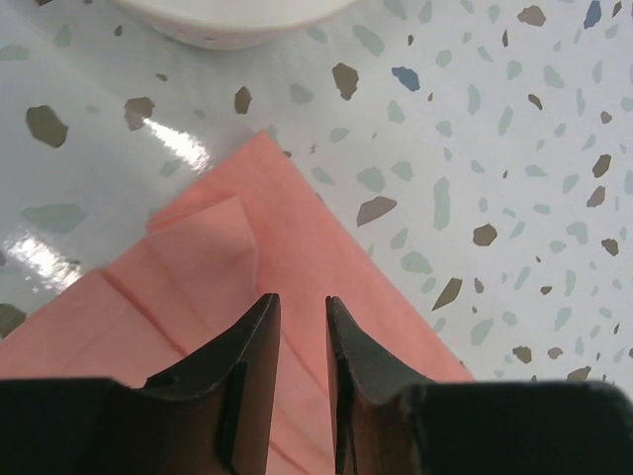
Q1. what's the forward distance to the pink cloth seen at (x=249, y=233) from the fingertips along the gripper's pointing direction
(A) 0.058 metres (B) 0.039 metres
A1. A

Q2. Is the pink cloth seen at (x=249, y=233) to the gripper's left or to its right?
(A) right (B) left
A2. B

